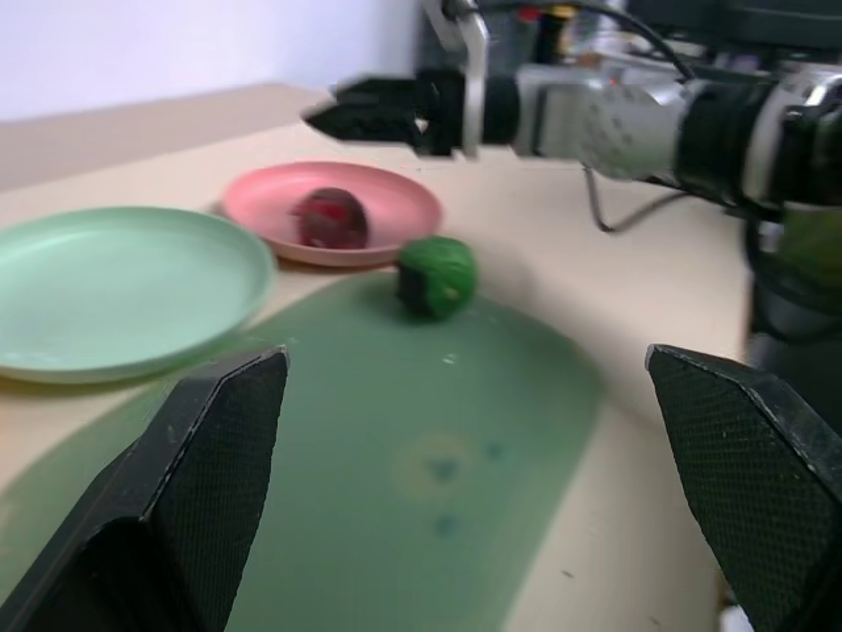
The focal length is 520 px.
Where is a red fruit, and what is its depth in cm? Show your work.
Position in the image: (332, 217)
Endpoints: (296, 218), (366, 218)
Size in pixels = 366 - 296 = 70 px
Actual size ~ 5.2 cm
Depth = focal length * actual size / size in pixels = 520 * 5.2 / 70 = 38.6 cm
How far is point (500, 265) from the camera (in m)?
0.443
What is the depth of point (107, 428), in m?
0.248
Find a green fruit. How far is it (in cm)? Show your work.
Position in the image: (437, 274)
Endpoints: (437, 236), (437, 320)
Size in pixels = 320 - 236 = 84 px
Actual size ~ 5.6 cm
Depth = focal length * actual size / size in pixels = 520 * 5.6 / 84 = 34.7 cm
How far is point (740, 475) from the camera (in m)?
0.073
